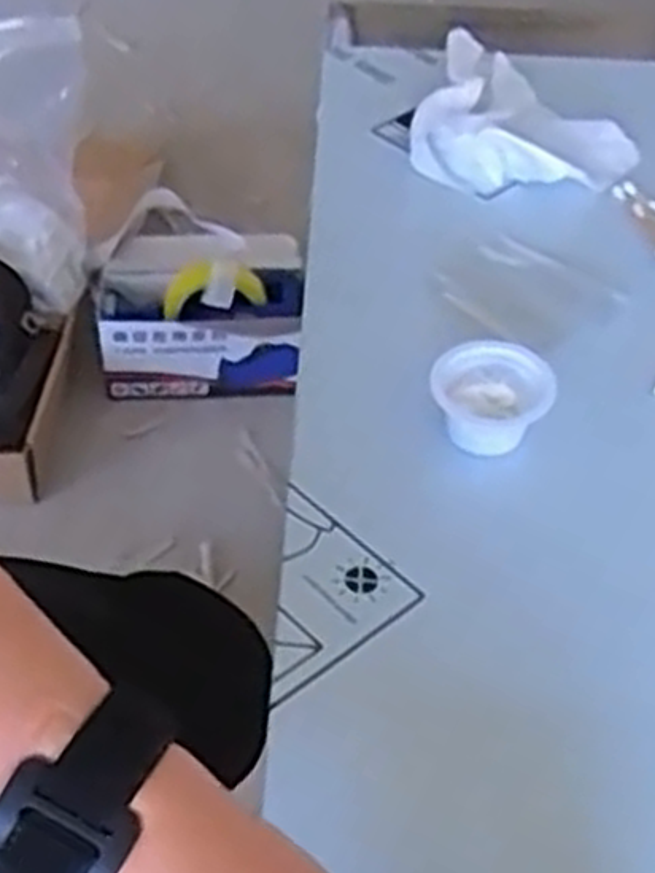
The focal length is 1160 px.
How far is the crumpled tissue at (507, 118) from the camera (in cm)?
67.4
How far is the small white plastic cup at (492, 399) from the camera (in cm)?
52.6
